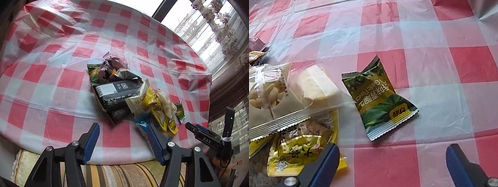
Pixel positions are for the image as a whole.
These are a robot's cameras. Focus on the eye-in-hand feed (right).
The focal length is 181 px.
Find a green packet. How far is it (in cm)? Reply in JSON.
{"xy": [380, 102], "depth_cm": 16.2}
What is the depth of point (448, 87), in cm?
18.1
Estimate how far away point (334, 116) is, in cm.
17.3
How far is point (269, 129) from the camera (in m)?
0.131
